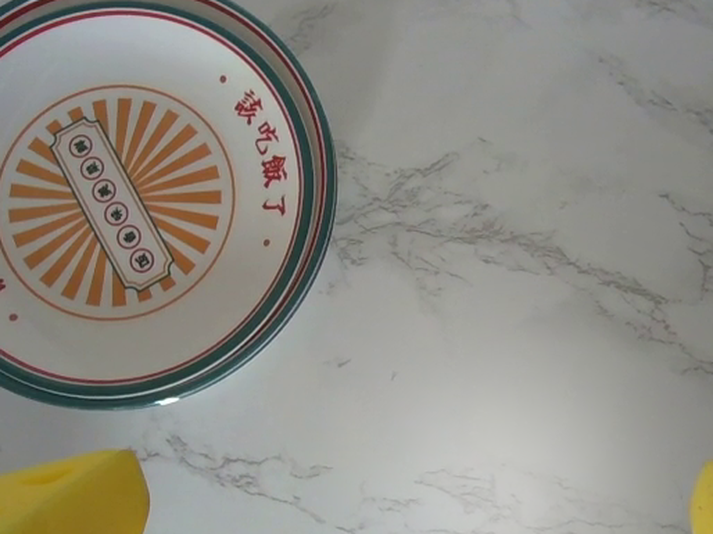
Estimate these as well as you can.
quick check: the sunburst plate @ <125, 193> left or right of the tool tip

Left

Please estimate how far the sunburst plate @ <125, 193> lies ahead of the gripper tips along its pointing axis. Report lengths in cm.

18.1 cm

